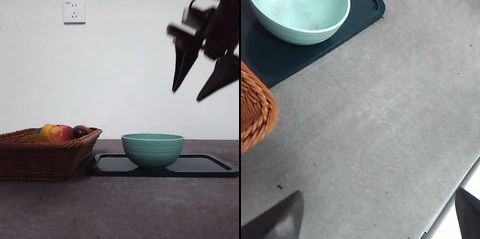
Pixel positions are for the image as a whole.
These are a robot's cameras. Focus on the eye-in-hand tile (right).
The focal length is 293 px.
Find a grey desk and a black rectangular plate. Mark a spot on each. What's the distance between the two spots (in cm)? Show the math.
Grey desk: at (382, 114), depth ≈ 39.4 cm
Black rectangular plate: at (362, 3), depth ≈ 45.7 cm
Difference in the image plane ≈ 17.7 cm
Depth difference = 45.7 - 39.4 = 6.3 cm
Straight-line distance = sqrt(difference in the image plane^2 + depth difference^2) = sqrt(17.7^2 + 6.3^2) = 18.8 cm
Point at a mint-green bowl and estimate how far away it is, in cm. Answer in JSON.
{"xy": [298, 7], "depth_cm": 40.5}
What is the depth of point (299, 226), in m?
0.116
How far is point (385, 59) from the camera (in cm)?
43.4
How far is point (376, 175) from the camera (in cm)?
35.7
